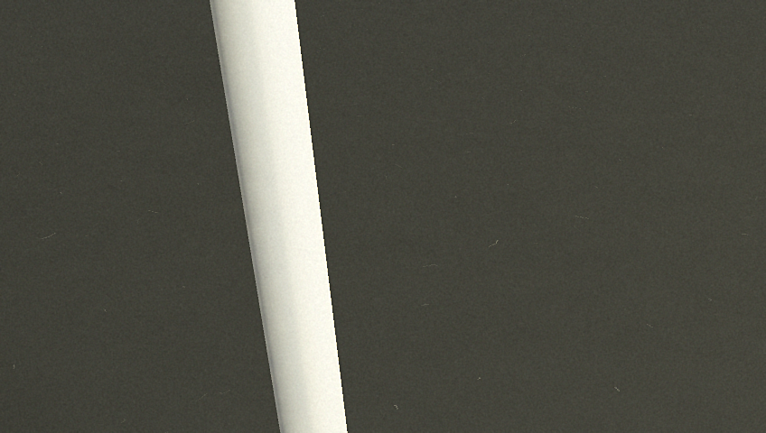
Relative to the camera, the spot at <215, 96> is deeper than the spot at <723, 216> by 50.4 centimeters.
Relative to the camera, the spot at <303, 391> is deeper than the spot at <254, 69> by 2.9 centimeters.
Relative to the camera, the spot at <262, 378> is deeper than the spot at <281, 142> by 51.9 centimeters.
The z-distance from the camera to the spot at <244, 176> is 16.2 centimeters.
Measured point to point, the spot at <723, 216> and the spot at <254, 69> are 82.4 centimeters apart.
